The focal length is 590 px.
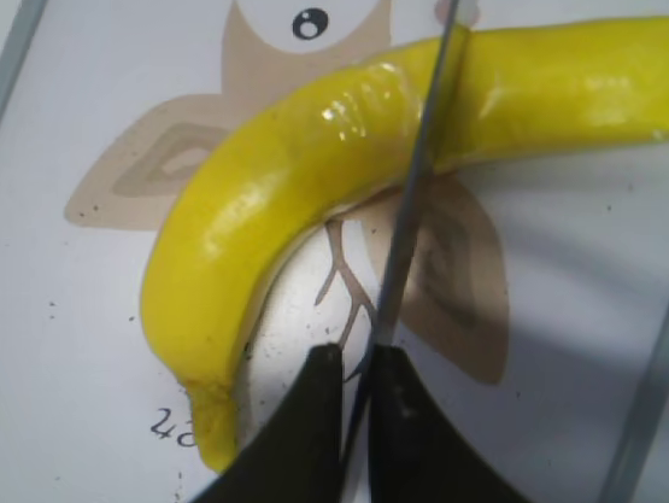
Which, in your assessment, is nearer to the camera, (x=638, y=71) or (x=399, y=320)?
(x=638, y=71)

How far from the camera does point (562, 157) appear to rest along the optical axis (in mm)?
154

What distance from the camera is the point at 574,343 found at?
0.16m

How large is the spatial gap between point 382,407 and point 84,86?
129 millimetres

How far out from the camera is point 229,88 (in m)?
0.16

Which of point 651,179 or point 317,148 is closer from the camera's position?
point 317,148

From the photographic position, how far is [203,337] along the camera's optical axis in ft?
0.45

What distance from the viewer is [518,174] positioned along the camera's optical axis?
0.15 metres

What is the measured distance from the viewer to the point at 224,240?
133mm

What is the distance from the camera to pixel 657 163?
15.2cm

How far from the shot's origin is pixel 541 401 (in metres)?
0.16

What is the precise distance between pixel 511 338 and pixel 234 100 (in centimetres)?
9.9

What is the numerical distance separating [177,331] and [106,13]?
93 millimetres

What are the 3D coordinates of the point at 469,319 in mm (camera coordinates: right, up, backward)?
(36, -18, -158)

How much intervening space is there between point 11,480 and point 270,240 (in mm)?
112

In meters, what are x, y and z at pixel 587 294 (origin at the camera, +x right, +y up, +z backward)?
(0.066, -0.011, -0.155)

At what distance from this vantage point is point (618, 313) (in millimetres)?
154

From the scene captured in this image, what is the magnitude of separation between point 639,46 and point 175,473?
159 millimetres

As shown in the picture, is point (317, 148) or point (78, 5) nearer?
point (317, 148)

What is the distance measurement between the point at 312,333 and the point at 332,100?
66 mm

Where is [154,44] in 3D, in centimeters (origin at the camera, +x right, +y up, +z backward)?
(-5.0, 5.8, -16.6)
